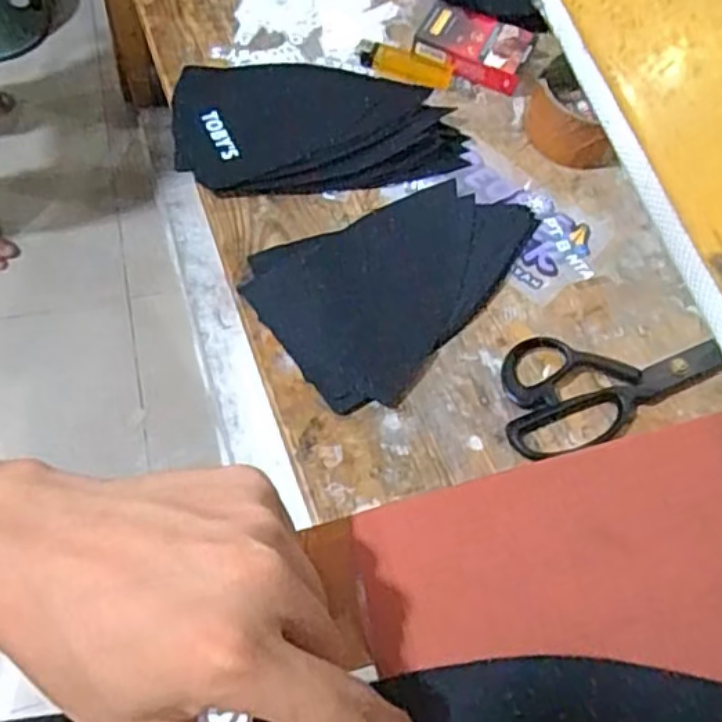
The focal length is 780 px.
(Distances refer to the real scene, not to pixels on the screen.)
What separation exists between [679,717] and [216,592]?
0.175 meters

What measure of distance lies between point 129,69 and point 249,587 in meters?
1.346

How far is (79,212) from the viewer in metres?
1.433

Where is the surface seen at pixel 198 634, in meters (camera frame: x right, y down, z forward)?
(-0.045, 0.075, 0.225)

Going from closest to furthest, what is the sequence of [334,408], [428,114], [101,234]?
[334,408] < [428,114] < [101,234]

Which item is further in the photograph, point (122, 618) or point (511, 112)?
point (511, 112)

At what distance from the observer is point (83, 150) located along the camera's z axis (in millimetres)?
1463

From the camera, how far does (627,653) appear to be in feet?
0.961

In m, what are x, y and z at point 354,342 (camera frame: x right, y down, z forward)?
(-0.004, -0.013, 0.503)

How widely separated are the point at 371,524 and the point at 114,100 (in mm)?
1390

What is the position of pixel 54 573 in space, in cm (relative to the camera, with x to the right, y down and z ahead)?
(-9.2, 6.4, 24.6)

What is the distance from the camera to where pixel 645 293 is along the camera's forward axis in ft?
1.768

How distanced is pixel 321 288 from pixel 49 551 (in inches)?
11.71

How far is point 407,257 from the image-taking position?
1.757 feet

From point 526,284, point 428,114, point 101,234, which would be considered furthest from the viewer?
point 101,234

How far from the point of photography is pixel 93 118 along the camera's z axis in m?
1.483

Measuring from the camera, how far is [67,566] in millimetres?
246

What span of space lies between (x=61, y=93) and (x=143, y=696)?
4.973 ft

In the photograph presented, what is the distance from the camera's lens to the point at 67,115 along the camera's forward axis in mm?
1491

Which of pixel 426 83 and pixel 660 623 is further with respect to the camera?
pixel 426 83

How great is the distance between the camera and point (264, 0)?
0.636 meters

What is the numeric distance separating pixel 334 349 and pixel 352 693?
0.925 feet

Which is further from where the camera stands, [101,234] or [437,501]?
[101,234]
